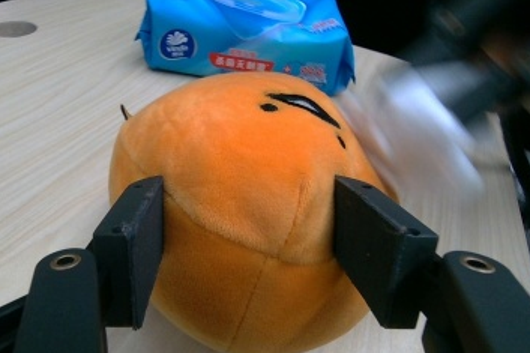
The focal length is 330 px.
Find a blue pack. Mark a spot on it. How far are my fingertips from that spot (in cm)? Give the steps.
Where the fingertips would meet: pixel (246, 200), depth ≈ 11.4 cm
Blue pack: pixel (206, 36), depth ≈ 29.8 cm
Forward = object depth - fingertip depth = 29.8 - 11.4 = 18.4 cm
Right of the fingertips ≈ -2.1 cm
Down from the fingertips ≈ -13.8 cm
Total distance = sqrt(forward^2 + right^2 + down^2) = sqrt(18.4^2 + (-2.1)^2 + (-13.8)^2) = 23.1 cm
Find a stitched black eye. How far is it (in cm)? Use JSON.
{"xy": [269, 107], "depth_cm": 10.2}
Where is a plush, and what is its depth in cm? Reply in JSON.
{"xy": [243, 137], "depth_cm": 9.3}
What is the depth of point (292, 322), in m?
0.09
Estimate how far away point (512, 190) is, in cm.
25.6
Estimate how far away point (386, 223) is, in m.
0.07
